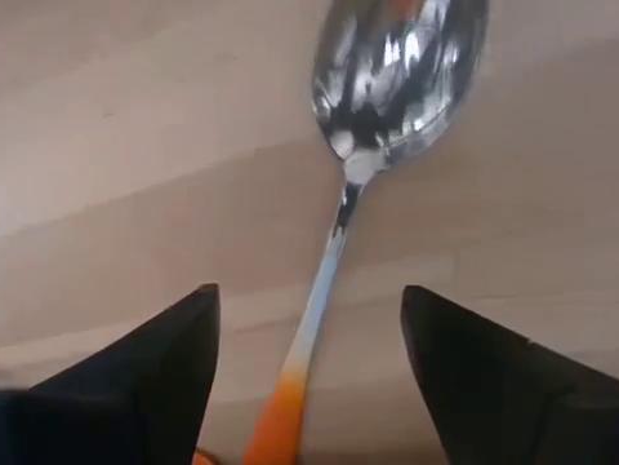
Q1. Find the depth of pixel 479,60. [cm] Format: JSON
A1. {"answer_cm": 12.1}

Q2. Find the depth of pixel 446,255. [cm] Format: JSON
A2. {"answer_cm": 14.0}

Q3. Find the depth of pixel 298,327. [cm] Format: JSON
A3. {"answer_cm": 15.7}

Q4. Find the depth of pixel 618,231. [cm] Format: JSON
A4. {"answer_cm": 13.1}

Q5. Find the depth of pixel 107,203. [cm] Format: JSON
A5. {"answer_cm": 15.2}

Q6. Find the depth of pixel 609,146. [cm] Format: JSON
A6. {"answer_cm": 12.4}

